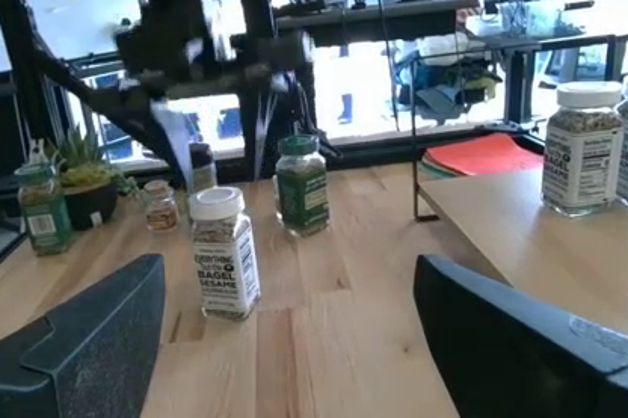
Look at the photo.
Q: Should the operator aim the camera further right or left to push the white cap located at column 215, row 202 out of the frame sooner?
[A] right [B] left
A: A
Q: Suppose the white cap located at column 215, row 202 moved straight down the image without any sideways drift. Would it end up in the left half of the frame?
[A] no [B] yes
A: B
